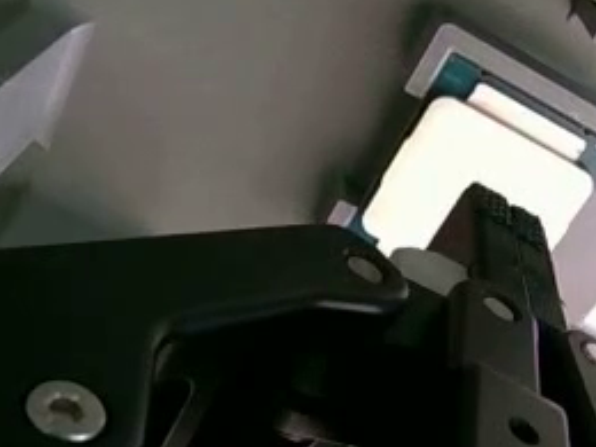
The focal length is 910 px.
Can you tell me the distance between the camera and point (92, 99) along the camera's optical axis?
0.732 feet

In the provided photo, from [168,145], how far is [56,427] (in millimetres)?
154

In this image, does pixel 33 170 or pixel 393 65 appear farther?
pixel 33 170

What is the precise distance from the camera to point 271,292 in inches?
4.16

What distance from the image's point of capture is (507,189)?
20.4cm

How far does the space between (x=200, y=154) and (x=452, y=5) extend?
2.74 inches

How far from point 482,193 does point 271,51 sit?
6.8 centimetres

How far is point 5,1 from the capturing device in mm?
216

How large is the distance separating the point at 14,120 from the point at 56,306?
11.6cm

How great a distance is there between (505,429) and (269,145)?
0.140m

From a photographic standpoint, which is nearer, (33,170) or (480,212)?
(480,212)

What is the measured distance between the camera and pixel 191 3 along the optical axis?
210mm

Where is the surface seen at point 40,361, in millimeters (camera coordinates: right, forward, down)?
(-23, 83, 12)

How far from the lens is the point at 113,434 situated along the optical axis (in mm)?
77

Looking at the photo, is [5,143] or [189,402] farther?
[5,143]

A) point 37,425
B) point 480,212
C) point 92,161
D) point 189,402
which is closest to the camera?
point 37,425

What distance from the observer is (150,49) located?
0.216 m

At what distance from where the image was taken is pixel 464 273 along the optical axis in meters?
0.144

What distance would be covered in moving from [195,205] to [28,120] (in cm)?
4.4

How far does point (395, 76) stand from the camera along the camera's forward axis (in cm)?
21.1

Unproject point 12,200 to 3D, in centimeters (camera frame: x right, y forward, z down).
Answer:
(-7.1, 23.8, -0.5)

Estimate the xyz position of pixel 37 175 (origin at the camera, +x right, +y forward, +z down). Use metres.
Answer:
(-0.063, 0.234, -0.011)

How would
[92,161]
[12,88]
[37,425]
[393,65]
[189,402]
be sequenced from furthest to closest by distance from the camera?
[92,161], [393,65], [12,88], [189,402], [37,425]
